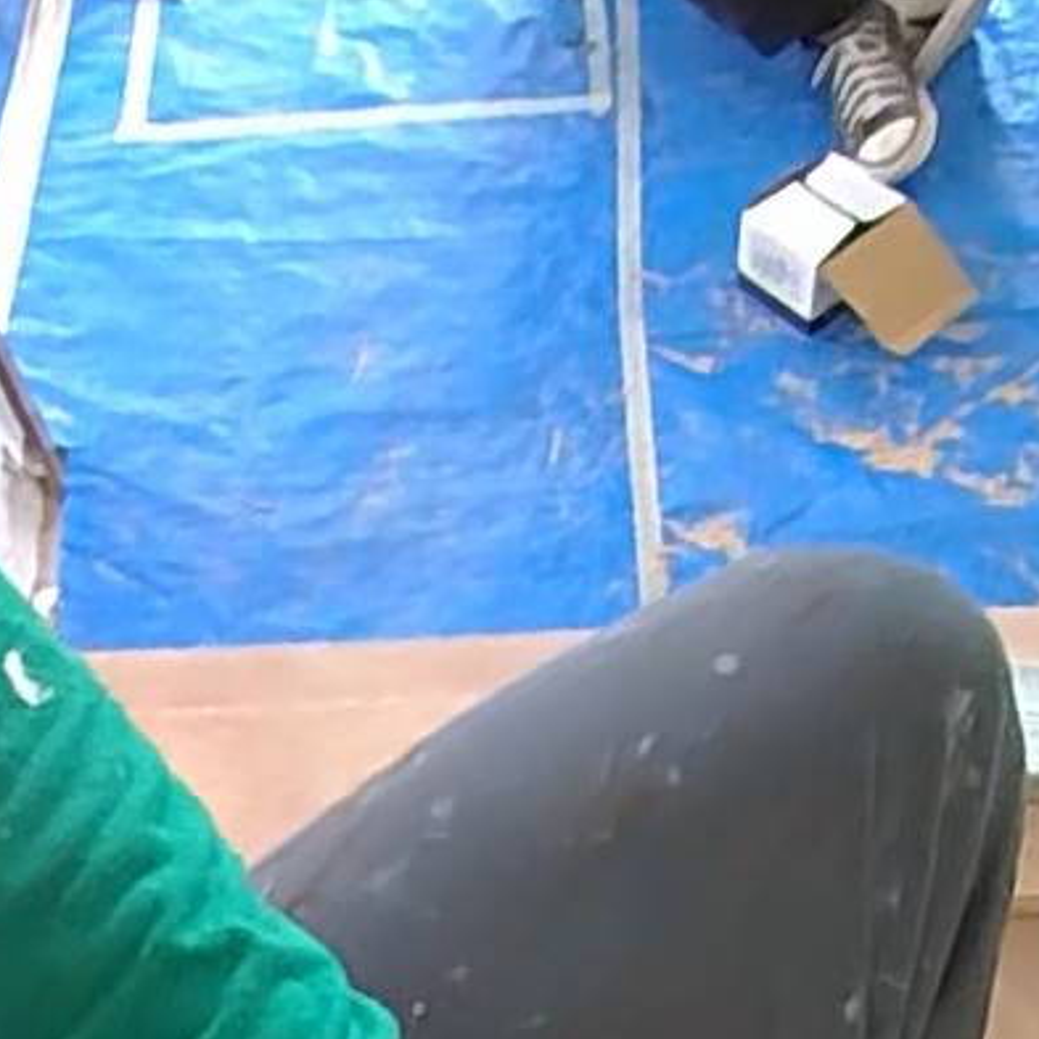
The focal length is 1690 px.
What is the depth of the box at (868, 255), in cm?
168.7
